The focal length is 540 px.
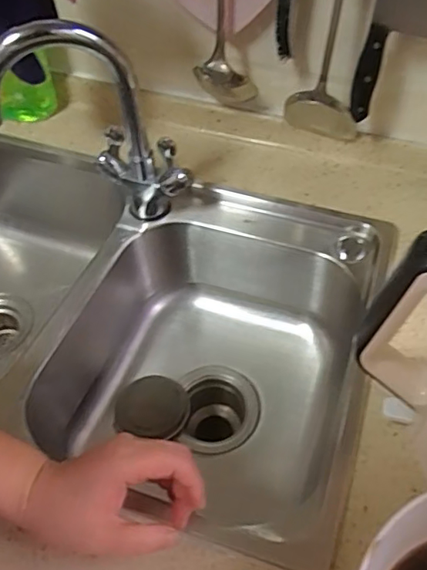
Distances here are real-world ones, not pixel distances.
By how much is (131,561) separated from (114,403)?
264 millimetres

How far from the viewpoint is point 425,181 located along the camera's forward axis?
0.70 meters

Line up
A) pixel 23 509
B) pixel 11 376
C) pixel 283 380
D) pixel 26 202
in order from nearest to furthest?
pixel 23 509 < pixel 11 376 < pixel 283 380 < pixel 26 202

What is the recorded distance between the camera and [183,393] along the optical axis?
2.242 feet

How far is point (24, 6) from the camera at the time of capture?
1.885 ft

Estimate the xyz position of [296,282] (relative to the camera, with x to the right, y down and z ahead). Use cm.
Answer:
(10.6, -0.6, 68.6)

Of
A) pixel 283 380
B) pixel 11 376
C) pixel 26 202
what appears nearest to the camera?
pixel 11 376

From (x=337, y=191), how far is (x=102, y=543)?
48.2cm

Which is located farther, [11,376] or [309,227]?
[309,227]

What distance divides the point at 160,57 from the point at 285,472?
0.56 meters

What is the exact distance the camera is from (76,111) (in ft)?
2.80

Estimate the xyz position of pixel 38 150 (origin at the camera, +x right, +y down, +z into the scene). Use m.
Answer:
(-0.247, -0.195, 0.778)

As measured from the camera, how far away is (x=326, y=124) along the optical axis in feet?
2.39

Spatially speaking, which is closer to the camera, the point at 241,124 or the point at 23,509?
the point at 23,509

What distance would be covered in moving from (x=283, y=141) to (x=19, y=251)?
17.80 inches

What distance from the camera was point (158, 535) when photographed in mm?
403

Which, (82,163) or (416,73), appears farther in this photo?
(82,163)

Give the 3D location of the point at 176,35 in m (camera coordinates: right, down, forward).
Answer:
(-0.050, -0.340, 0.711)

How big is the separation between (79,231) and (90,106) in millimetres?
199

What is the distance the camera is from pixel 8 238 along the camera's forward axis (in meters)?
0.90

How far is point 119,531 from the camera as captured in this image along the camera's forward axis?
0.40 m

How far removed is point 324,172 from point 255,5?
0.23m

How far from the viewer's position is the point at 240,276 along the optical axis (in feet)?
2.38
